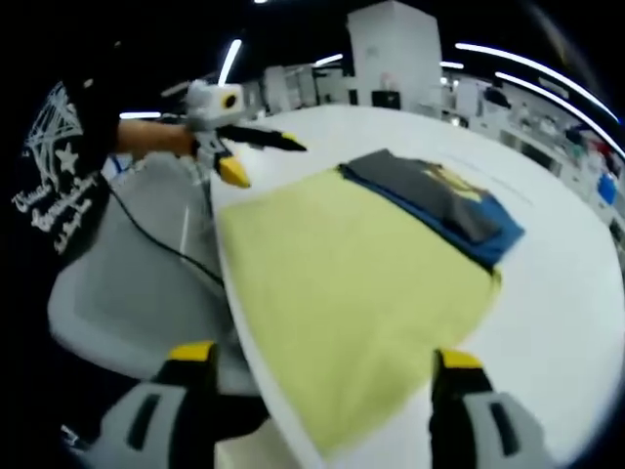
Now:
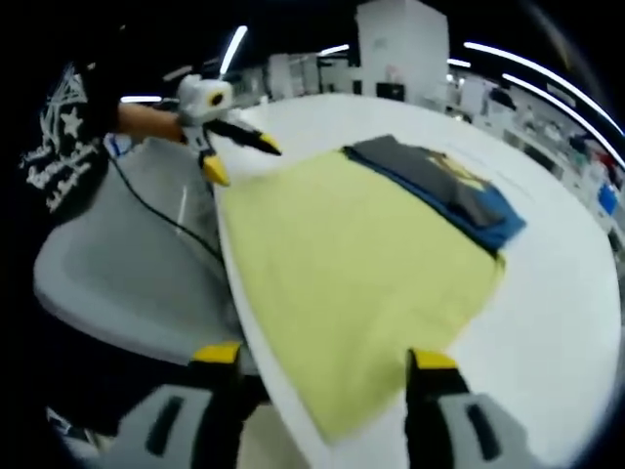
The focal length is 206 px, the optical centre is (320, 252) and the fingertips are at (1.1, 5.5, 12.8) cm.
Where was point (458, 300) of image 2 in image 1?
[453, 318]
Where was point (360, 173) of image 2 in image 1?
[355, 192]
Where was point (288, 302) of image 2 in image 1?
[285, 324]
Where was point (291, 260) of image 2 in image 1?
[288, 283]
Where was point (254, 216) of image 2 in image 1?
[252, 240]
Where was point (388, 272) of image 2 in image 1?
[382, 295]
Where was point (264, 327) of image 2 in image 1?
[262, 346]
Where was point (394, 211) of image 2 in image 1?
[388, 232]
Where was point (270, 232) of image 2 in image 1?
[268, 256]
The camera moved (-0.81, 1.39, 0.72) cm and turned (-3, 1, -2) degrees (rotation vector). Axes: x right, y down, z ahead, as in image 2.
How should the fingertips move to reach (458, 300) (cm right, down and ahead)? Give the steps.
In image 1: (453, 318)
Lens distortion: too large to triangulate
Estimated depth ≈ 14.9 cm
Right of the camera ≈ 12.2 cm
Down from the camera ≈ 4.3 cm
Offset = (right, down, depth) − fingertips = (12.2, 4.3, 14.9) − (1.1, 5.5, 12.8) = (11.1, -1.2, 2.1) cm
Would the fingertips close on that exact spot? no
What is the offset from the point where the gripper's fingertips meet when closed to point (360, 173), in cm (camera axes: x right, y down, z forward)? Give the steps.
In image 1: (355, 192)
Lens distortion: small
With the camera's turn undone = (355, 192) rotated by (3, -1, 2) degrees = (354, 182)
Parallax in y = 182 − 173 = 9 px, too small to triangulate
Estimated depth ≈ 30.4 cm
Right of the camera ≈ 6.3 cm
Down from the camera ≈ -12.5 cm
Offset = (right, down, depth) − fingertips = (6.3, -12.5, 30.4) − (1.1, 5.5, 12.8) = (5.2, -18.0, 17.6) cm
Would the fingertips close on that exact spot? no
